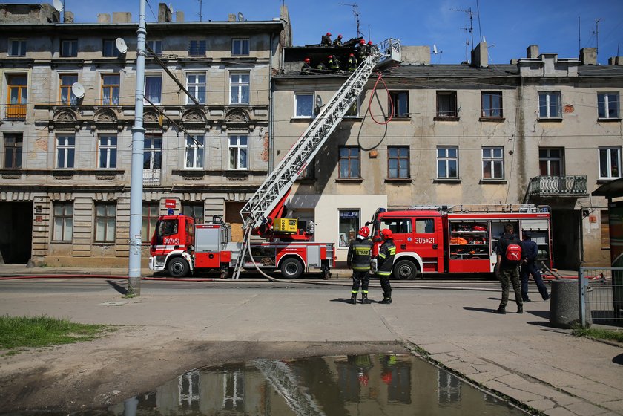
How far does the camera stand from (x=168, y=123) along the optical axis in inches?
1070

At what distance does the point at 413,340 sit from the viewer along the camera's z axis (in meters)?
7.28

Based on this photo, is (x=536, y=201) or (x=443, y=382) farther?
(x=536, y=201)

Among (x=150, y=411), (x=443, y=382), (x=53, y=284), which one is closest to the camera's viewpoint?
(x=150, y=411)

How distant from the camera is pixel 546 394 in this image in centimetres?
471

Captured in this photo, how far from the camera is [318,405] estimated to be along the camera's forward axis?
4516 mm

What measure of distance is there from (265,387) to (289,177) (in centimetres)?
1761

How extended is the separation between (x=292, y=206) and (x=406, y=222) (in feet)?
28.6

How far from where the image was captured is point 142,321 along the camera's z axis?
9.09 m

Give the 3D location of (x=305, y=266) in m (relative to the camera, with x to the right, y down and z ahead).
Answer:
(-0.27, 2.53, 20.09)

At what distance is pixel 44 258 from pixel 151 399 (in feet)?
85.8

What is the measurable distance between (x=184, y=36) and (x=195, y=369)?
25.7m

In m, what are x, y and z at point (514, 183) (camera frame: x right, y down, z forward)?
(11.61, -1.38, 26.44)

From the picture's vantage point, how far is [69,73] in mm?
27812

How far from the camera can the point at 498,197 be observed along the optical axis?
26.4 metres

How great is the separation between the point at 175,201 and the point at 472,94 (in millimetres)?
18111

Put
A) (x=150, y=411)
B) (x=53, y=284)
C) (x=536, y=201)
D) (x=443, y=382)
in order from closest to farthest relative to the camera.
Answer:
(x=150, y=411), (x=443, y=382), (x=53, y=284), (x=536, y=201)

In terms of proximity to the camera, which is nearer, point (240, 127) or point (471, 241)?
point (471, 241)

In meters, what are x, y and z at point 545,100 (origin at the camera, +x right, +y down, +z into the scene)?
(13.55, -6.21, 26.77)

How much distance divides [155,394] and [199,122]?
23657 millimetres

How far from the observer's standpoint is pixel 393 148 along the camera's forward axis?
26875mm

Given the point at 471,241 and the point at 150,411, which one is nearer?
the point at 150,411

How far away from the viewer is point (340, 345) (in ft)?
23.0
